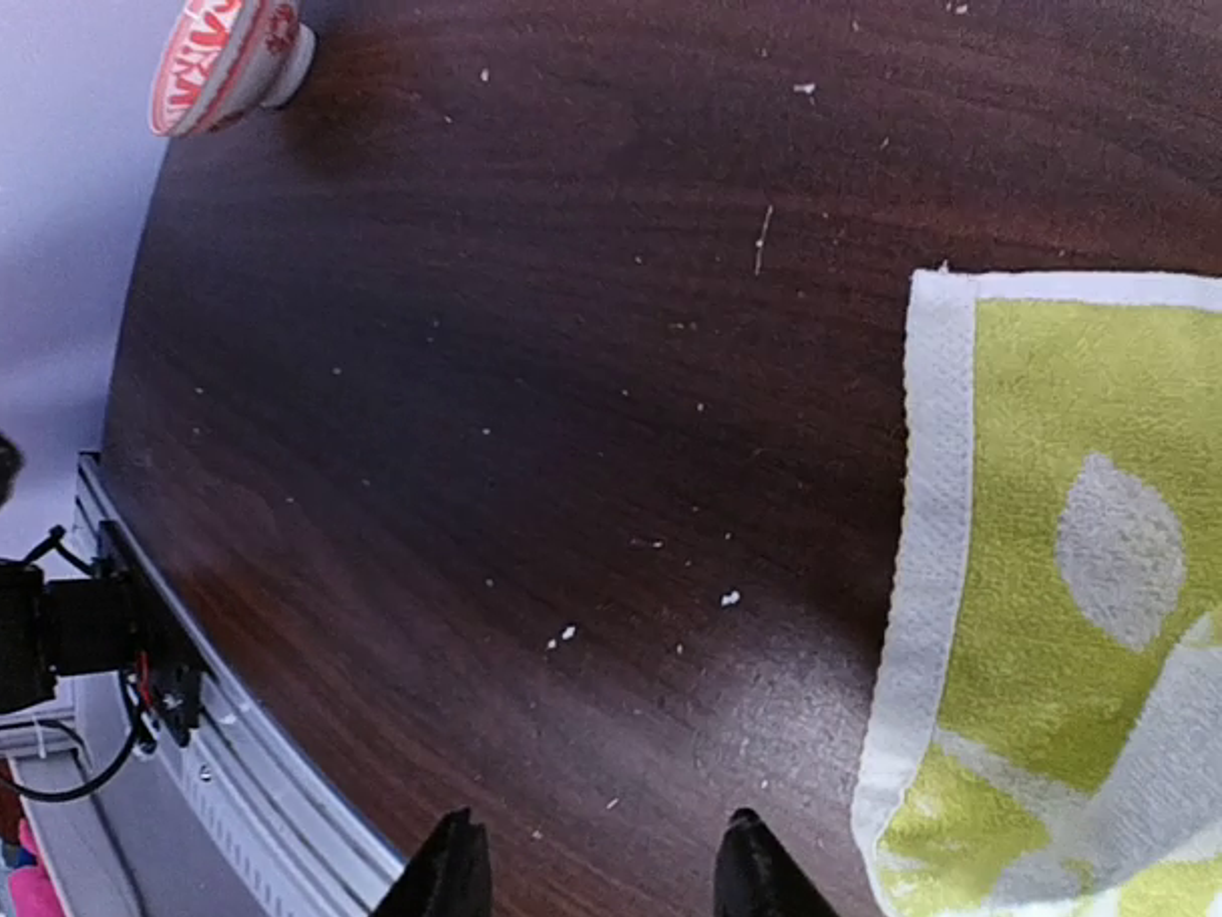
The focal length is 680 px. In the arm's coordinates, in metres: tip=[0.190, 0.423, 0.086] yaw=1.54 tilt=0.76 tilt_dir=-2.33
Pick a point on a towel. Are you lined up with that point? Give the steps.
Towel: at (1036, 809)
Spot straight below the gripper: (780, 718)
Gap right in the image ≈ 0.063 m
Gap up in the image ≈ -0.016 m
Image right, in the arm's axes = (cos(yaw), sin(yaw)) = (cos(1.54), sin(1.54)) = (0.031, 1.000)
Image up, in the arm's axes = (-sin(yaw), cos(yaw)) = (-1.000, 0.031)
Move = gap right × image right + gap up × image up = 0.063 × (0.031, 1.000) + (-0.016) × (-1.000, 0.031) = (0.018, 0.063) m
Target = tip + move = (0.190, 0.423) + (0.018, 0.063) = (0.208, 0.486) m
Distance to move = √(0.018² + 0.063²) = 0.066 m
Lined up (within 0.02 m)? 0.066 ≥ 0.02, so no
